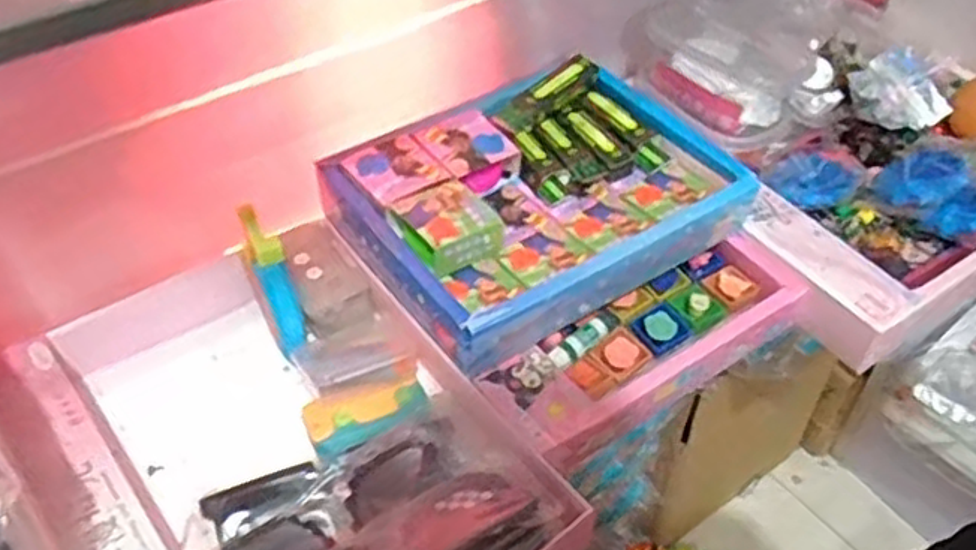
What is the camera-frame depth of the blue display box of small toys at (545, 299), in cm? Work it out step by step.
Edge pixels: (384, 283), (681, 116)
Physical size across the line of sight ≈ 21.5 cm
Size in pixels = √((681 - 384)² + (283 - 116)²) = 341 px
Focal length ≈ 880 px
Depth = focal length × physical size / size in pixels = 880 × 21.5 / 341 = 55.5 cm
